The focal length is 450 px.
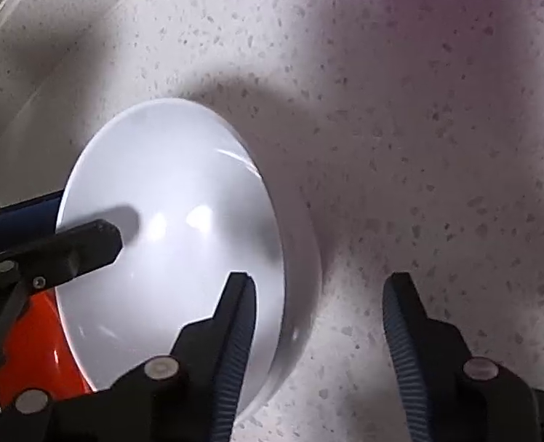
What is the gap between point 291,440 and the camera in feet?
0.514

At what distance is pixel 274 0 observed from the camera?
17.0 cm

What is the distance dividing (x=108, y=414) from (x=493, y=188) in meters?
0.118

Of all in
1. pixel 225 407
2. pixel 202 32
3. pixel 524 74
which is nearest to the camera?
pixel 225 407

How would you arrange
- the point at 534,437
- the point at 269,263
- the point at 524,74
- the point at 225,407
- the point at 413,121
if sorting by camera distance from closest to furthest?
the point at 534,437
the point at 225,407
the point at 524,74
the point at 413,121
the point at 269,263

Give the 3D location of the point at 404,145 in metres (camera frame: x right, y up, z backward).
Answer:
(0.043, 0.024, -0.138)

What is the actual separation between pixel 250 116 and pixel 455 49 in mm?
83

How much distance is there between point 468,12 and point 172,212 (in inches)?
5.17

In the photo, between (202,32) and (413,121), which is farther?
(202,32)

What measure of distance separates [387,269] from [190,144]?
7.8cm

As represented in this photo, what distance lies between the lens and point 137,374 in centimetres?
8.1

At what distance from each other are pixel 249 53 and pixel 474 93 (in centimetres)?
9.4

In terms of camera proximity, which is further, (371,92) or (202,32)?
(202,32)

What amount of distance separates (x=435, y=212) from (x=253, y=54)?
98 mm

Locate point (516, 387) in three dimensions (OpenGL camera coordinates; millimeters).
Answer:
(44, -32, -70)

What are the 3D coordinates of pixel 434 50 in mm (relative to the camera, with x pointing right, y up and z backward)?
(54, 56, -133)

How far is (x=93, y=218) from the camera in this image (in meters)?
0.158

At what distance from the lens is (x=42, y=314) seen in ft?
0.684

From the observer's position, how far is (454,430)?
0.068 m

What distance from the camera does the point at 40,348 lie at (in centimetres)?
21.6

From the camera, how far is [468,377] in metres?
0.075

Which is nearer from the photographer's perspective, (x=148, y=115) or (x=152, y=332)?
(x=148, y=115)

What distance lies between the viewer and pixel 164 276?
17.5 centimetres
